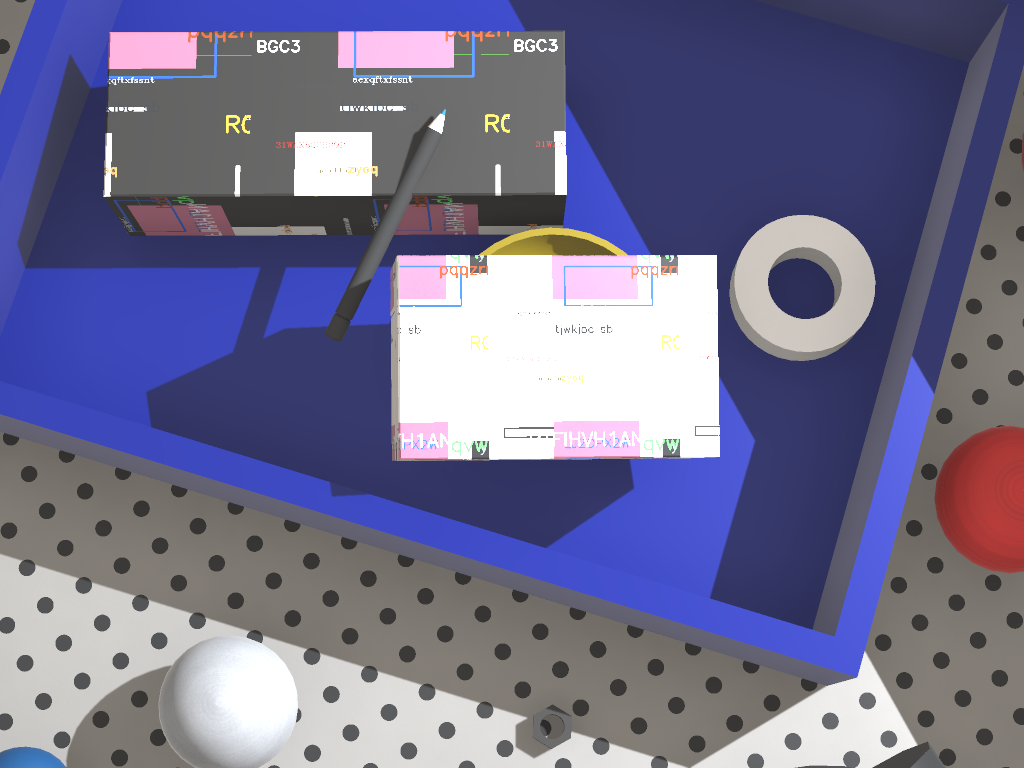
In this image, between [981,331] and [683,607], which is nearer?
[683,607]

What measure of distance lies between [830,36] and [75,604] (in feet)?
1.37

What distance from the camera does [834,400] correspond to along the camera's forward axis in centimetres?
88.7

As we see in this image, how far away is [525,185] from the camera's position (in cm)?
83.9

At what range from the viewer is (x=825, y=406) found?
887mm

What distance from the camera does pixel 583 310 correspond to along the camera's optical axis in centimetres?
79.0

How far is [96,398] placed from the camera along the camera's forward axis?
2.905ft

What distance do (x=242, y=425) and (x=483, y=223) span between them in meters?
0.14

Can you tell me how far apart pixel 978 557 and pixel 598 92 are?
0.27m

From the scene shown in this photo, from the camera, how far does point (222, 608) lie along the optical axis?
34.31 inches

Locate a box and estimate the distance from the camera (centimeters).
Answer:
[334,131], 84.3 centimeters

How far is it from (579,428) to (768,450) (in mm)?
128

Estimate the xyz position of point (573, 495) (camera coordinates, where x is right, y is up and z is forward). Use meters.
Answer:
(0.027, -0.048, 0.879)

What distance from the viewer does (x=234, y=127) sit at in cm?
84.3

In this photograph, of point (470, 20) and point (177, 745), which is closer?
point (177, 745)

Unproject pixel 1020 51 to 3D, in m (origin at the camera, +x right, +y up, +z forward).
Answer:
(0.211, 0.138, 0.842)

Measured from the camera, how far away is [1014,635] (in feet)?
2.86

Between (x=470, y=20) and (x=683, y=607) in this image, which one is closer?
(x=683, y=607)
